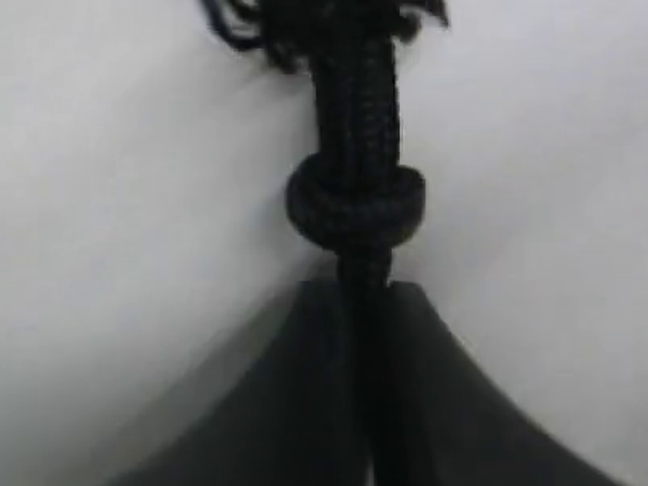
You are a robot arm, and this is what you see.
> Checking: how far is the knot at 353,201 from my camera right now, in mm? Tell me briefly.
Around 114 mm.
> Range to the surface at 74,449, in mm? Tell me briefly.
Estimated at 132 mm.
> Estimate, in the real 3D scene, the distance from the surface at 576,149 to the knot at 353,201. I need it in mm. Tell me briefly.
I'd say 42 mm.
